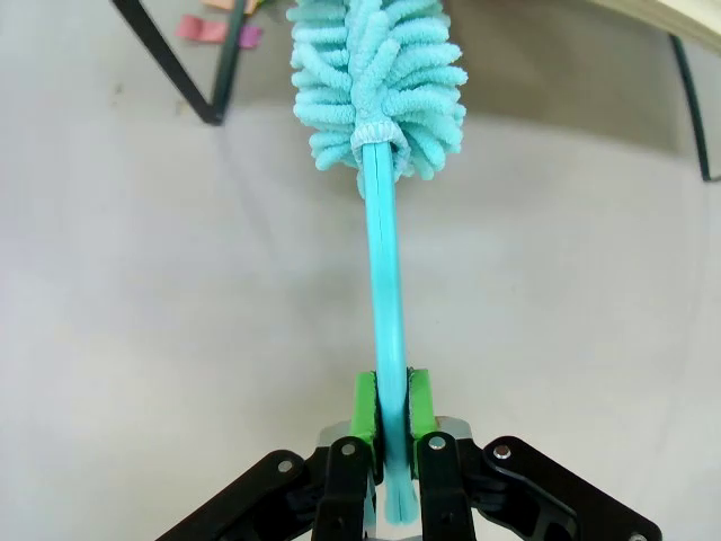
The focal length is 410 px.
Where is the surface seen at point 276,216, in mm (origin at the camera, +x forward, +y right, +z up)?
(242, -54, 37)

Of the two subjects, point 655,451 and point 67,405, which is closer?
point 67,405

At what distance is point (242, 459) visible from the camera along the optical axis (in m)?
0.235

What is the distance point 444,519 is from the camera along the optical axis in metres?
0.079

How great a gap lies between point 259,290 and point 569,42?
0.300 metres

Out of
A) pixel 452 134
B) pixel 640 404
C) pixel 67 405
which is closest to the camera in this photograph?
pixel 452 134

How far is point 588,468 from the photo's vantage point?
0.249 meters

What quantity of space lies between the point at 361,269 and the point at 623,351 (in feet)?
0.650

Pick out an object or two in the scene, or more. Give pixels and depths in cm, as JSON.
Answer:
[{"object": "teal duster", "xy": [380, 91], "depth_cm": 11.9}]

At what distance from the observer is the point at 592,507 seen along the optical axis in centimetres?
7.1

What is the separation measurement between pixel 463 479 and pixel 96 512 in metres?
0.293

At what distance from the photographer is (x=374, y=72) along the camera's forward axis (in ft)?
0.372

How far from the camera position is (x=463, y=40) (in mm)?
255

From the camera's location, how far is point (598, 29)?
0.264m

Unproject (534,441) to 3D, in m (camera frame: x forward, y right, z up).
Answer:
(0.247, 0.115, -0.111)

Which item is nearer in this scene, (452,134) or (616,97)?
(452,134)

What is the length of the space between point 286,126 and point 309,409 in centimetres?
17.6

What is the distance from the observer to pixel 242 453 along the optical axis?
235 millimetres
